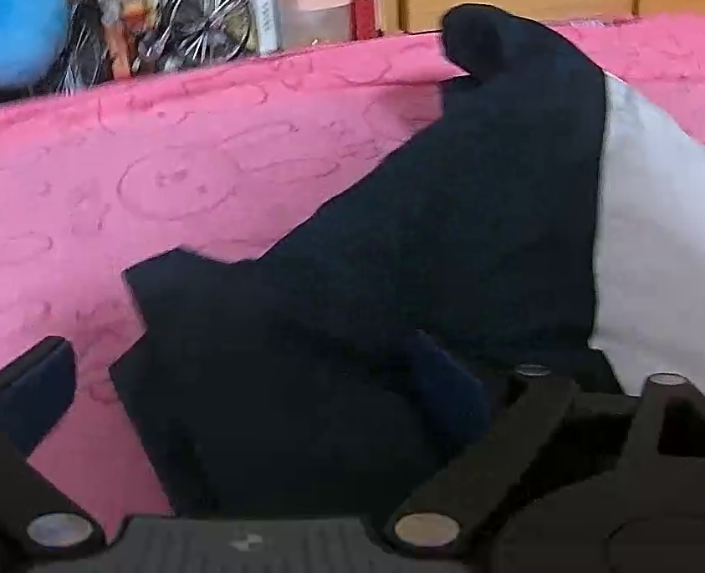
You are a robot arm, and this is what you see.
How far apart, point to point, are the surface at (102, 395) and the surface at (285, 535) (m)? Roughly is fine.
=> About 0.13 m.
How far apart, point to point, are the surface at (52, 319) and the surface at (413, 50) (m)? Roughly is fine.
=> About 0.31 m.
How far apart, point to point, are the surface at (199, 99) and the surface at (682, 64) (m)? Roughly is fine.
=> About 0.35 m.
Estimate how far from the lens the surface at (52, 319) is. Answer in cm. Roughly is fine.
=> About 20 cm.
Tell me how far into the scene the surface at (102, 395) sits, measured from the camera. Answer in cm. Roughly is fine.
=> About 18 cm.
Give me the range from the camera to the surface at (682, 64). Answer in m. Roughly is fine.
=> About 0.40 m.
